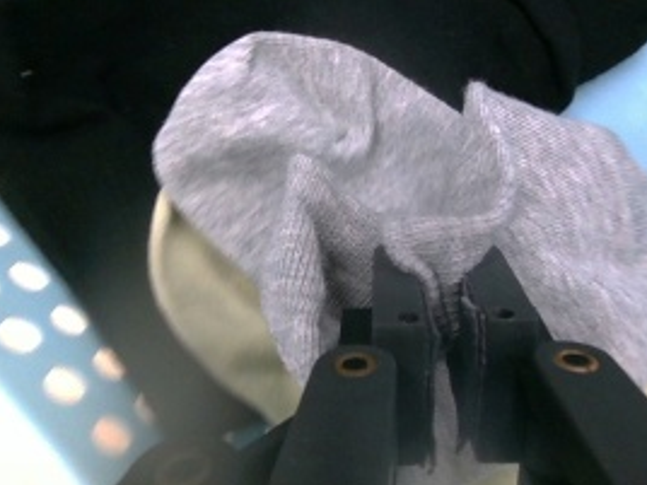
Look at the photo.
[request] depth from camera for the grey sock at (x=358, y=141)
A: 20.1 cm
B: 13.9 cm
[reply] B
[request] Check whether the distance from the camera to the pale cream sock at (x=201, y=310) exceeds 20 cm.
A: No
B: Yes
[reply] A
[request] Judging from the image, how far is the black garment at (x=117, y=56) from the grey sock at (x=358, y=141)?
A: 4.0 cm
B: 8.6 cm
[reply] B
[request] The black garment at (x=117, y=56) is how far from the camera?
A: 50.2 cm
B: 29.4 cm
C: 17.2 cm
D: 85.8 cm
[reply] C
[request] what's the real distance the pale cream sock at (x=201, y=310) to the point at (x=230, y=281)
[reply] 1.1 cm
[request] Tell me how far into the scene the point at (x=401, y=365) sits, measured from the camera.
A: 7.7 cm
B: 11.8 cm
[reply] A
[request] Quick check: how far is the point at (x=18, y=430) from the point at (x=293, y=317)?
A: 5.9 cm
B: 12.1 cm
C: 24.8 cm
D: 50.7 cm
[reply] A
[request] How far does the camera sit from the point at (x=230, y=281)?
A: 15.1 cm
B: 30.6 cm
C: 43.5 cm
D: 21.5 cm
[reply] A
